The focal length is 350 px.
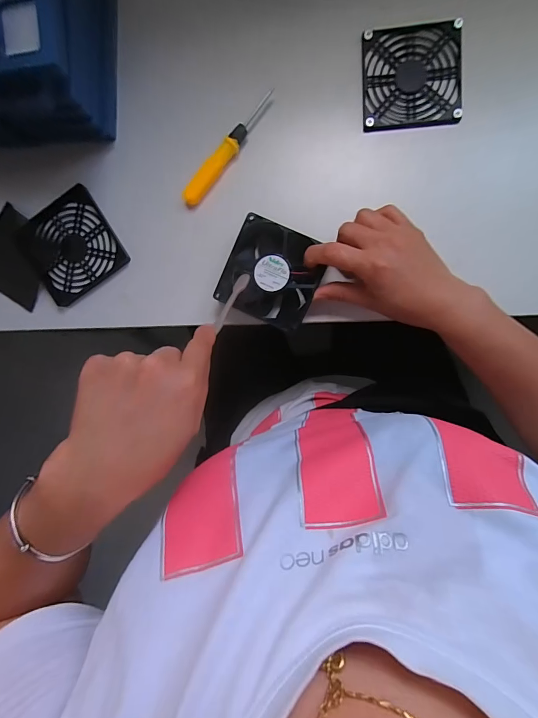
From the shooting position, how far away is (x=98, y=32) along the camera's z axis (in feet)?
1.127

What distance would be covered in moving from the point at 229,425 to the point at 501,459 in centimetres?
43.9

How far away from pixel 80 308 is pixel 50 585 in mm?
267

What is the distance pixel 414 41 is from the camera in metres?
0.338

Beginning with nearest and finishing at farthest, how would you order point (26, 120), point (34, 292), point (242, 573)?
point (242, 573) < point (26, 120) < point (34, 292)

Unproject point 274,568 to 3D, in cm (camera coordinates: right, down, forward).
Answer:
(0.3, 12.1, 20.5)

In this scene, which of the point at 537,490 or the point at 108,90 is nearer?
the point at 537,490

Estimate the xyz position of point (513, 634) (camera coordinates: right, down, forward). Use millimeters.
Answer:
(110, 124, 159)

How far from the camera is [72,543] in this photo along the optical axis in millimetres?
228

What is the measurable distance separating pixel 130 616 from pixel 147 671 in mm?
34

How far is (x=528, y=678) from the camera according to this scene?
147 millimetres

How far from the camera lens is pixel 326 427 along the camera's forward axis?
0.308 m

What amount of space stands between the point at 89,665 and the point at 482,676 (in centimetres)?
21.0

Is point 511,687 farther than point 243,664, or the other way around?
point 243,664

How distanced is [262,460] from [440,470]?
4.88 inches

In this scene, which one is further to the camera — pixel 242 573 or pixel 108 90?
pixel 108 90

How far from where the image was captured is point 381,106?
347 millimetres

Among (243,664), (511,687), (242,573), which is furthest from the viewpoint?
(242,573)

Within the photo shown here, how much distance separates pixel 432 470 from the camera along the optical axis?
0.231 m

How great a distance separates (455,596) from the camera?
6.88 inches

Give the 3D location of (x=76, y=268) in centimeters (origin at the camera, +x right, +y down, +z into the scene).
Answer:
(-21.4, -10.1, 39.4)

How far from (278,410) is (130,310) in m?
0.217

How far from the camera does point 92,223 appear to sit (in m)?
0.391
